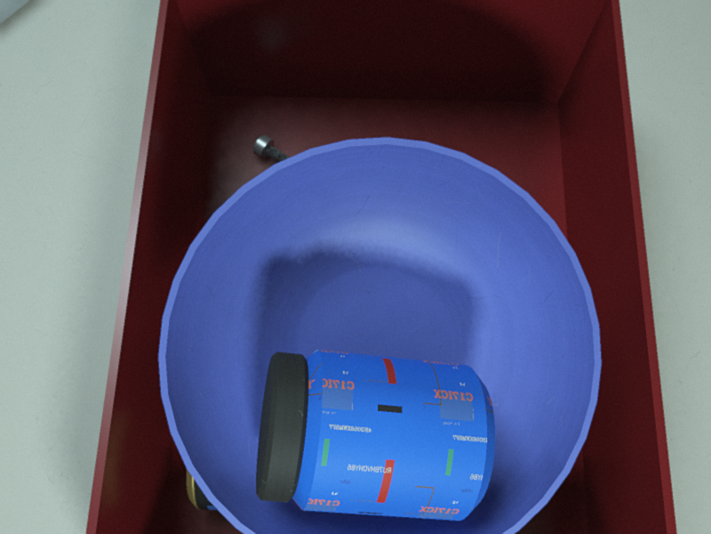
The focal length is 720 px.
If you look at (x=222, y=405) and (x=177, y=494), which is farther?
(x=177, y=494)

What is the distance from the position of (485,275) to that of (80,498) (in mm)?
280

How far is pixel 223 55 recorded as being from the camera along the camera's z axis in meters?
0.478

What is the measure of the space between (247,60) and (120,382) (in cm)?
24.0

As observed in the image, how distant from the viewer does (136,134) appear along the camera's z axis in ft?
1.699

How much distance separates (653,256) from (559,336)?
18.1cm

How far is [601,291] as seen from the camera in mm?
413

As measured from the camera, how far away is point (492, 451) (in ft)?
0.995

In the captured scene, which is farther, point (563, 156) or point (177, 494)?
point (563, 156)

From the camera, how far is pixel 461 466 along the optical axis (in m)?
0.296

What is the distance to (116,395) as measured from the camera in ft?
1.119

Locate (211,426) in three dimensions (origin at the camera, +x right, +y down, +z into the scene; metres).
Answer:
(-0.068, 0.075, 0.337)

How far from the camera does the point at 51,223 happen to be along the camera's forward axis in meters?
0.496

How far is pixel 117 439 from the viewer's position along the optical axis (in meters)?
0.344

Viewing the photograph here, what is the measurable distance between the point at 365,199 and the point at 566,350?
11.9 centimetres

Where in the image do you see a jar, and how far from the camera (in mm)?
(374, 435), 290 mm

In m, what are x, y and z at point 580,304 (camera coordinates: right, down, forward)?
(0.102, 0.017, 0.325)

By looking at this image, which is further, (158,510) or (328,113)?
(328,113)
